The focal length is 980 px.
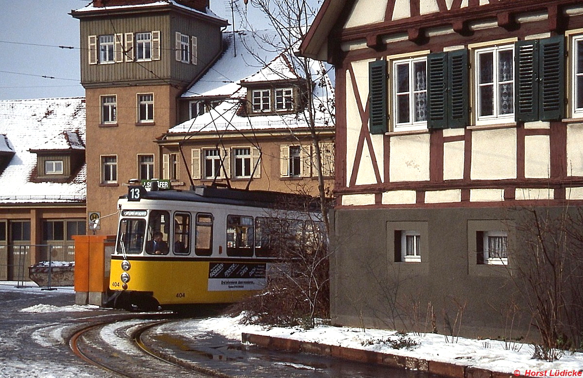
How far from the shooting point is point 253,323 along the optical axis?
60.6ft

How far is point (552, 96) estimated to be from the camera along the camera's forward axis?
14914mm

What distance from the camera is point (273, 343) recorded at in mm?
16109

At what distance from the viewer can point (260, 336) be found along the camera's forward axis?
16359mm

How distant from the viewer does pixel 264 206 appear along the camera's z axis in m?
24.7

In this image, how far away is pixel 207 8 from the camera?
169ft

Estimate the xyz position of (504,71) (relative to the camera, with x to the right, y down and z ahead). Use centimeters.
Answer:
(342, -189, 1566)

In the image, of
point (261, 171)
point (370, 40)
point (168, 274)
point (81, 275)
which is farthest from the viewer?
point (261, 171)

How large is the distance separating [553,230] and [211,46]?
125 feet

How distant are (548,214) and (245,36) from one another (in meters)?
39.4

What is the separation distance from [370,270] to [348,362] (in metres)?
2.97

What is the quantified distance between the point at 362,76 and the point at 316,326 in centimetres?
454

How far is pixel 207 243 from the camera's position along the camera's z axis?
2252 centimetres

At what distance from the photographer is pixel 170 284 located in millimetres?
21719

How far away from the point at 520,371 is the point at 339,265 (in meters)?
5.99

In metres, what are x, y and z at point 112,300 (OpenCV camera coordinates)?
(-4.08, 2.55, 22.23)

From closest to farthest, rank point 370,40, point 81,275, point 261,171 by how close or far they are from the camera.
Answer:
point 370,40 → point 81,275 → point 261,171

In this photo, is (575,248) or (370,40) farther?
(370,40)

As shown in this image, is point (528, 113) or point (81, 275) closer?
point (528, 113)

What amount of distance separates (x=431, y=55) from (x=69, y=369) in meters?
7.84

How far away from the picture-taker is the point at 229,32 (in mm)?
53688

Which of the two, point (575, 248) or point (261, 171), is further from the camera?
point (261, 171)

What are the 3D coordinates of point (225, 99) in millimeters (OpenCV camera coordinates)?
(-3045, -4104, 44812)
